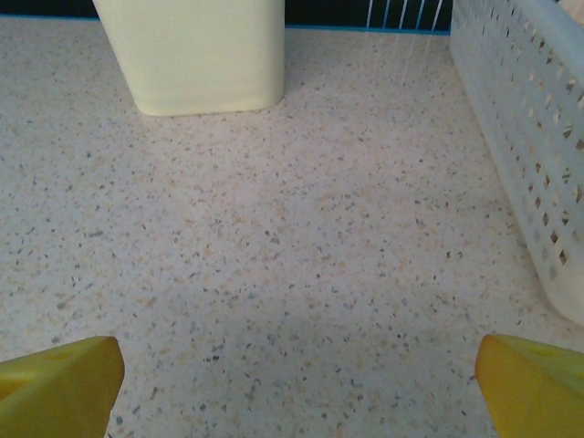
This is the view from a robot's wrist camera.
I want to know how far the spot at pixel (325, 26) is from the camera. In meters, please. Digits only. 0.381
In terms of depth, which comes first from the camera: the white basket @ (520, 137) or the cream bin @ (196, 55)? white basket
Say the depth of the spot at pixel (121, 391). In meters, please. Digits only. 0.146
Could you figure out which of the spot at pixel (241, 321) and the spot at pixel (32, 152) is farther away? spot at pixel (32, 152)
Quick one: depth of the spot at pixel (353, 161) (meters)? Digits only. 0.239
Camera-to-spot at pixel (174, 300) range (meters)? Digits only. 0.173
